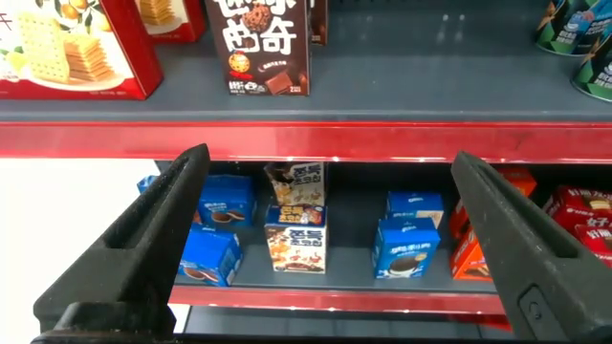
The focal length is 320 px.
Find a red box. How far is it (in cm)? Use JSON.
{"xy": [173, 17], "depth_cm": 41.9}
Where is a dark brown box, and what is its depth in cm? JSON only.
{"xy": [260, 27], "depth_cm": 28.6}
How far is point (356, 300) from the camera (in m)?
0.645
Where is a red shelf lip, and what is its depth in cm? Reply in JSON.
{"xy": [528, 142], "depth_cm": 31.5}
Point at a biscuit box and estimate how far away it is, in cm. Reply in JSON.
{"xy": [77, 53], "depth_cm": 30.5}
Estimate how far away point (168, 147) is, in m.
0.329
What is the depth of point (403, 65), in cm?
38.3
